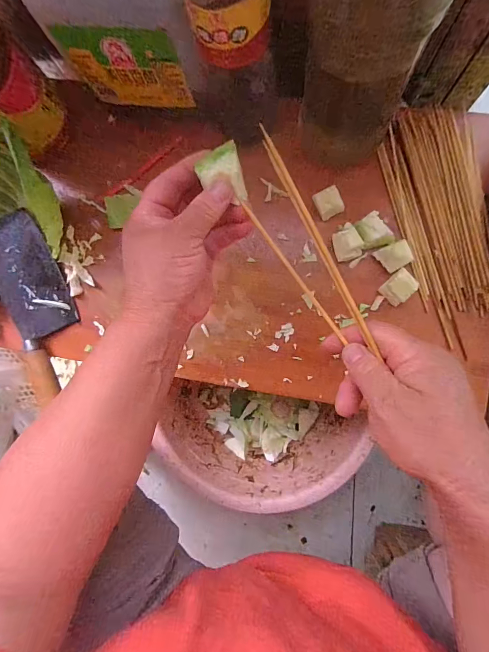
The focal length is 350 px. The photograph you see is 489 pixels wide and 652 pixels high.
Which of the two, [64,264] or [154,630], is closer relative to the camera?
[154,630]

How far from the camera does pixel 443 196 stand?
1.398 ft

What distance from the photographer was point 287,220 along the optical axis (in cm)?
46.3

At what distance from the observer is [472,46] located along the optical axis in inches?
15.53

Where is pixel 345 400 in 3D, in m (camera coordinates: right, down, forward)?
(0.074, 0.055, 0.260)

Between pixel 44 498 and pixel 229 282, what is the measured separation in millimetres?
310

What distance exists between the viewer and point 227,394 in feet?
2.369

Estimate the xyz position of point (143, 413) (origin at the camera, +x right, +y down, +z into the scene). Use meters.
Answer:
(-0.074, 0.064, 0.264)

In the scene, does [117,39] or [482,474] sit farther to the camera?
[117,39]

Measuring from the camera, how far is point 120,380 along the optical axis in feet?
0.834

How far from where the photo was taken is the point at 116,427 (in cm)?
25.5

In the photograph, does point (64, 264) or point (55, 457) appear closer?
point (55, 457)

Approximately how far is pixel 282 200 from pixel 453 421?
0.349 meters

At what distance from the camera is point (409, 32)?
27.1 centimetres

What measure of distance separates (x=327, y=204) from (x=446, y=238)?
0.496 ft

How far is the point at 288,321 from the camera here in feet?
1.513

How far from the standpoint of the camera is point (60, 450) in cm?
24.3

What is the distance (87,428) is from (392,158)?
44.7cm

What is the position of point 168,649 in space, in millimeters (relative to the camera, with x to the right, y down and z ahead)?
(-44, 189, 209)

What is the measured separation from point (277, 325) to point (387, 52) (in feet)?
0.970

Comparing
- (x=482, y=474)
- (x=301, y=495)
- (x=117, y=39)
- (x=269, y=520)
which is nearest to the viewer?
(x=482, y=474)

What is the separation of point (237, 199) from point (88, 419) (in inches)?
7.62

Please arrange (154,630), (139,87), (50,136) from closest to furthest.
1. (154,630)
2. (139,87)
3. (50,136)
